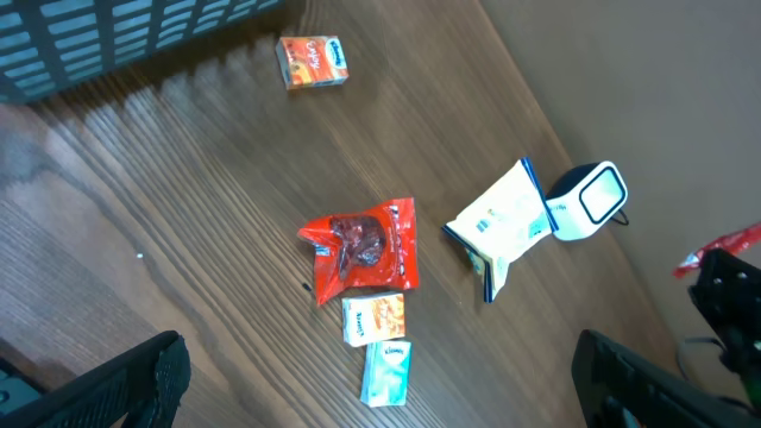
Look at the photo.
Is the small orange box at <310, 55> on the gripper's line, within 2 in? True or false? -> False
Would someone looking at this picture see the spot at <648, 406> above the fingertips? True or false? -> False.
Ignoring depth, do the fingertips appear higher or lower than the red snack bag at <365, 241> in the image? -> In the image, the fingertips appear lower than the red snack bag at <365, 241>.
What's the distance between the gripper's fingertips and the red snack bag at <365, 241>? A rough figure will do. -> Approximately 13 in.
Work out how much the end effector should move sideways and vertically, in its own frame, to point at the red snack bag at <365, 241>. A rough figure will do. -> Move 1 in left and 6 in down.
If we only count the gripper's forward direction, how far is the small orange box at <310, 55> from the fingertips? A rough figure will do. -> Still 16 in.
